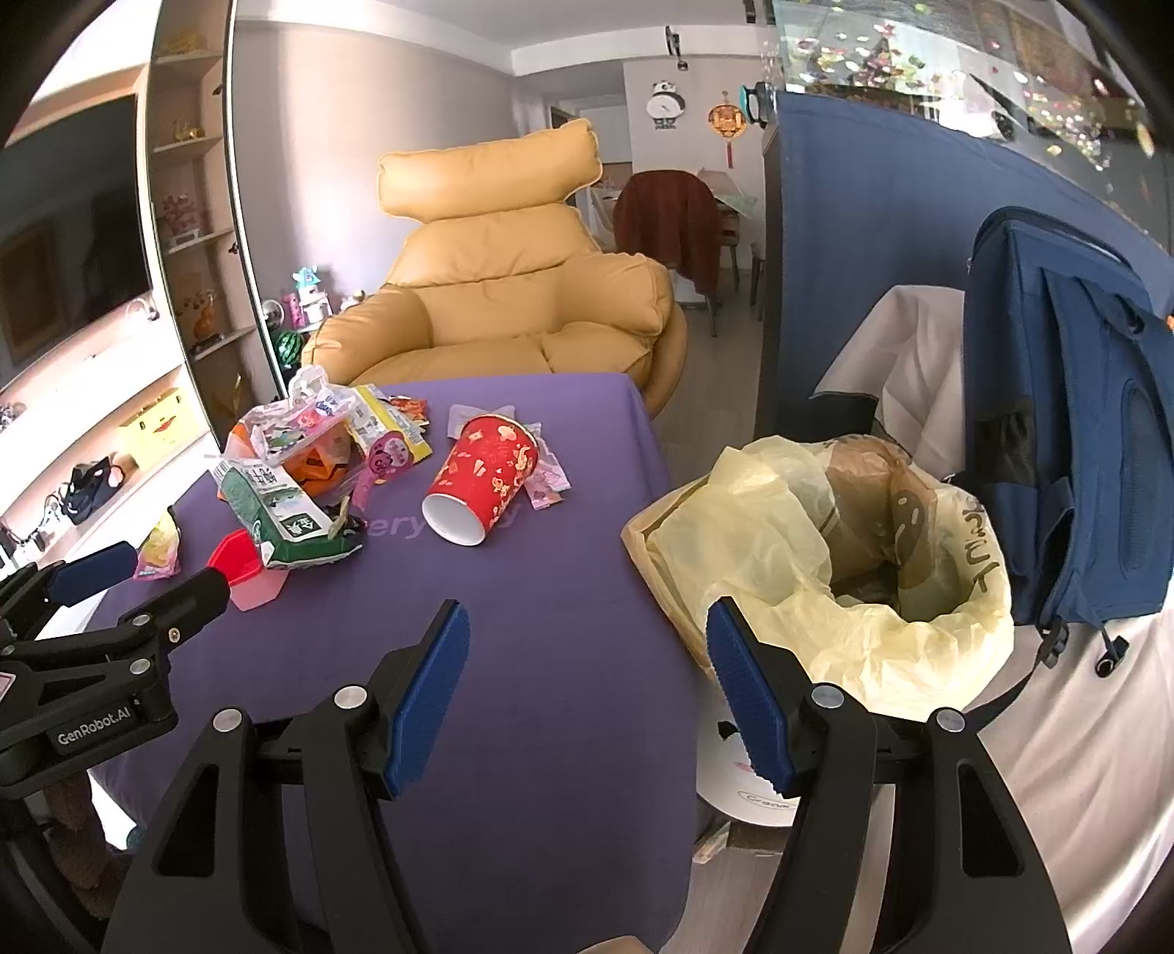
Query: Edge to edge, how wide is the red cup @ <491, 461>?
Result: About 54 mm.
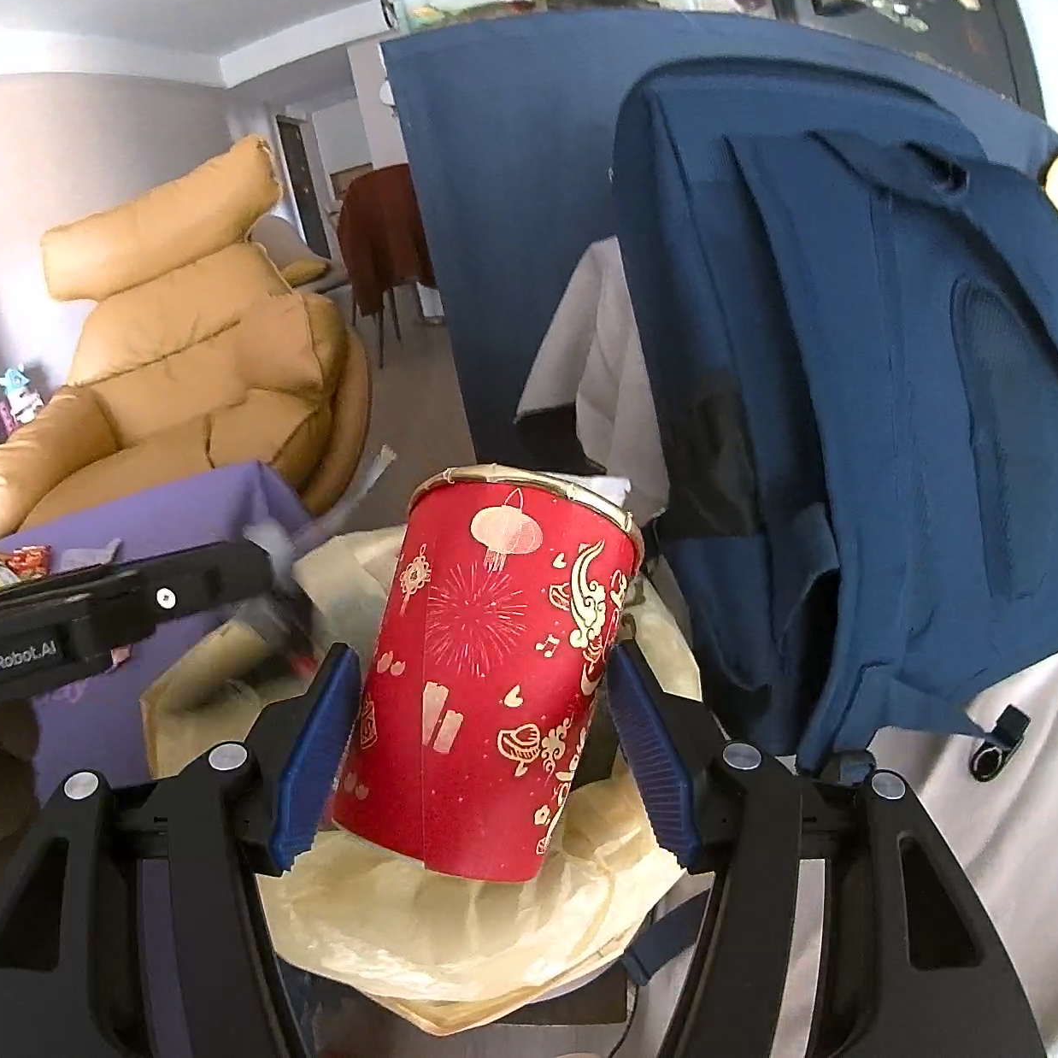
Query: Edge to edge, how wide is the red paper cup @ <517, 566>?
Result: About 48 mm.
